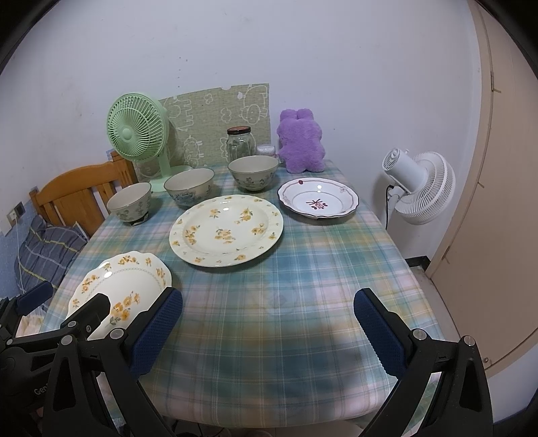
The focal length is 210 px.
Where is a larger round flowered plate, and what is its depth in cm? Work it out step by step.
Position in the image: (227, 230)
Edge pixels: (169, 242), (283, 220)
Apparent span = √((283 − 169)² + (242 − 220)²) = 116 px
Actual span ≈ 20.2 cm
Distance from the camera = focal length × actual span ÷ apparent span = 210 × 20.2 ÷ 116 = 36.6 cm
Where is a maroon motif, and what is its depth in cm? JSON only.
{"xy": [318, 202], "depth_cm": 45.5}
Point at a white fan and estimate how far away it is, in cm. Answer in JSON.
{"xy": [419, 188], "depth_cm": 55.2}
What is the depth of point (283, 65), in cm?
50.5
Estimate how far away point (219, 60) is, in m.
0.483
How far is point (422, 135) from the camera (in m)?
0.628
